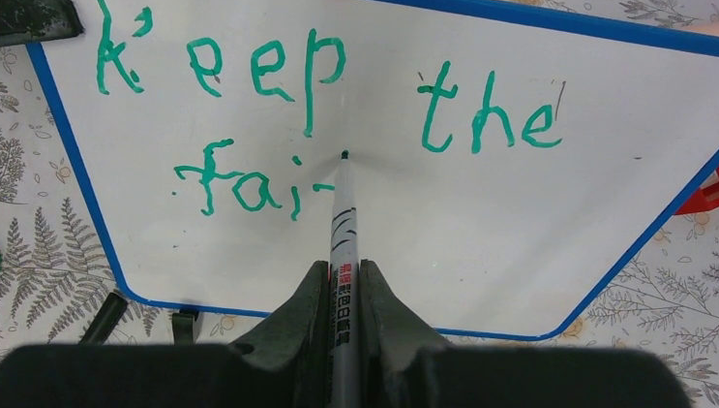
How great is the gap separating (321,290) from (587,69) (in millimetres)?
139

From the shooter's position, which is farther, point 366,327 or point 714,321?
point 714,321

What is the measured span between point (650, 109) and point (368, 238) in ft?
0.47

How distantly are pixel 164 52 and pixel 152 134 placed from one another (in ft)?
0.13

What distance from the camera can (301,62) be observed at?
0.541ft

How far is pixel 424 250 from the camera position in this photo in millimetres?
239

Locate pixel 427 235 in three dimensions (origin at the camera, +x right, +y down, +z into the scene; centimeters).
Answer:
(3.7, 1.7, 23.0)

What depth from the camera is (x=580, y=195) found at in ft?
0.70

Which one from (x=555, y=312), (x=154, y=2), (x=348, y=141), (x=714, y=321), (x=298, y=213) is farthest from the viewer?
(x=714, y=321)

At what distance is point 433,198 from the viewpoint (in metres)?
0.21

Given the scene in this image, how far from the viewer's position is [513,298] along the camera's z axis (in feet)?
0.89

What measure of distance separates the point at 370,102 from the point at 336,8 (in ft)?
0.13

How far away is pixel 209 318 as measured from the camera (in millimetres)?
293

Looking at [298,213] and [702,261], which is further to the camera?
[702,261]

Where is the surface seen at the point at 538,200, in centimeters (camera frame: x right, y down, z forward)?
(9.0, -0.2, 21.4)

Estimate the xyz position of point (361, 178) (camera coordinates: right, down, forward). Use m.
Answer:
(0.001, -0.012, 0.204)

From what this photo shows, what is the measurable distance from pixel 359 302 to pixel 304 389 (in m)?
0.05

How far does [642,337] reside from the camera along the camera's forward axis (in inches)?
13.04

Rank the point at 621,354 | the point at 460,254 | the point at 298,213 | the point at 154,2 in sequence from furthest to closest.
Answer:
the point at 460,254 → the point at 298,213 → the point at 154,2 → the point at 621,354

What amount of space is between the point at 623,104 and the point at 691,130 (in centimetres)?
3.8

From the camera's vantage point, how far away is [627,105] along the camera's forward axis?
180 millimetres

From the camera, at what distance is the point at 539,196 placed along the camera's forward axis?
0.21 meters

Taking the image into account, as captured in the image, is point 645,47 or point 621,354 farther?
point 645,47
